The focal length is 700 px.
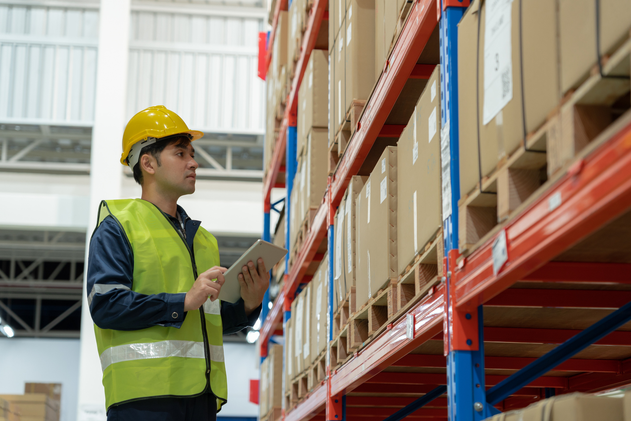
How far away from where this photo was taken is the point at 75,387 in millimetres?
19438

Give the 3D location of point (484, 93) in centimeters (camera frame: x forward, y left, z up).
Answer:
(216, -52, 36)

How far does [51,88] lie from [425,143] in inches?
535

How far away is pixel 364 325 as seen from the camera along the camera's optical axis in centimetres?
402

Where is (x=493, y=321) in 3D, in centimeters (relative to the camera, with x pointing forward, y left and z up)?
(321, -81, -50)

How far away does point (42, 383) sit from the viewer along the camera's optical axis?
1549 cm

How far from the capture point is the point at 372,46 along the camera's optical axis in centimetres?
422

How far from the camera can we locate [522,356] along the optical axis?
4.06 m

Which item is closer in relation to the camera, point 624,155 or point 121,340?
point 624,155

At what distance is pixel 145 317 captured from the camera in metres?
2.73

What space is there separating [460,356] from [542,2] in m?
1.20

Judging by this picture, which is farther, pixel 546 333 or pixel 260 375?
pixel 260 375

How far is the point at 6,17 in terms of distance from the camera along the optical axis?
49.3 ft

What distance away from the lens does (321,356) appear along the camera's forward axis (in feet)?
16.4

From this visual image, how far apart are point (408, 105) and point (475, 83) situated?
1958 millimetres

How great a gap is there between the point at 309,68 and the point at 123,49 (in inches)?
345

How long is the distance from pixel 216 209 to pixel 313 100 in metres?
8.35

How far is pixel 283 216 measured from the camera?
367 inches

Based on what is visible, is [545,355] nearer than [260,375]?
Yes

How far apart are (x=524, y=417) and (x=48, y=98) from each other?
14.5 m

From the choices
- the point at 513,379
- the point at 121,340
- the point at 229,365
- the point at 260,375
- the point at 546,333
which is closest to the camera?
the point at 513,379

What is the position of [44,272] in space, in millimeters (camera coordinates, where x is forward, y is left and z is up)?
(21125, 8146, -1873)

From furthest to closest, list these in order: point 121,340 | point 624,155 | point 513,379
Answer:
point 121,340 > point 513,379 > point 624,155
